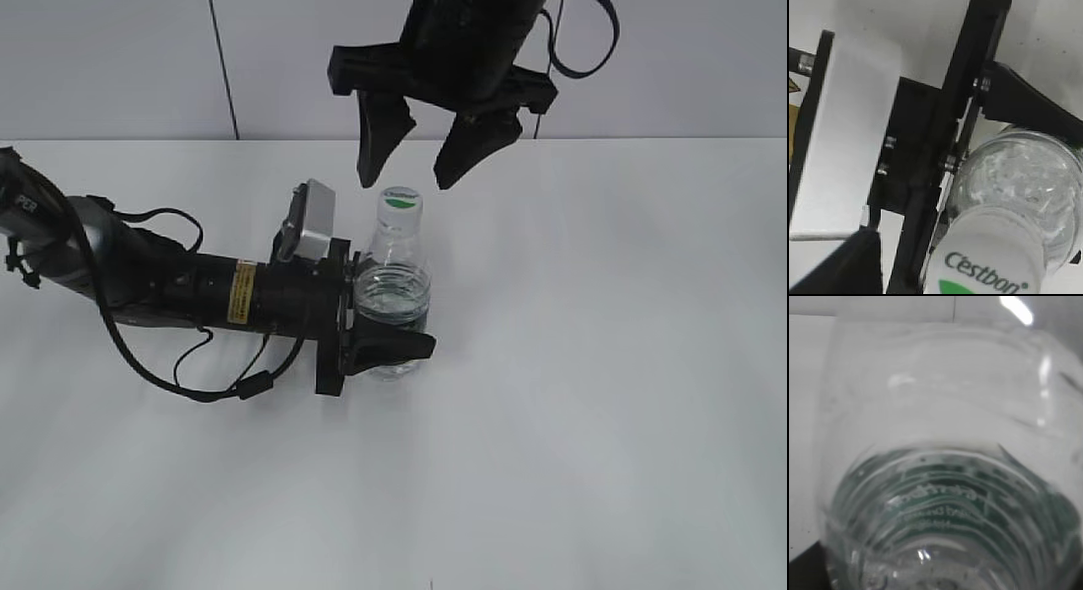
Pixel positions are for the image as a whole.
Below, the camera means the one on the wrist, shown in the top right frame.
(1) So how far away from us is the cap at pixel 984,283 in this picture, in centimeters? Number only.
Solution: 12.2
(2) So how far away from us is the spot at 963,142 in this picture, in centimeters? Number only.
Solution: 22.1
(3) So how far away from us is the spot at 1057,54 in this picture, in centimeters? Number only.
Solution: 28.0
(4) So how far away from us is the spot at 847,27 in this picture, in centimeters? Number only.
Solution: 33.2
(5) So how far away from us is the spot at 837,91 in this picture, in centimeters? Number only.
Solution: 14.7
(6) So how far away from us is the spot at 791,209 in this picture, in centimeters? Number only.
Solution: 15.5
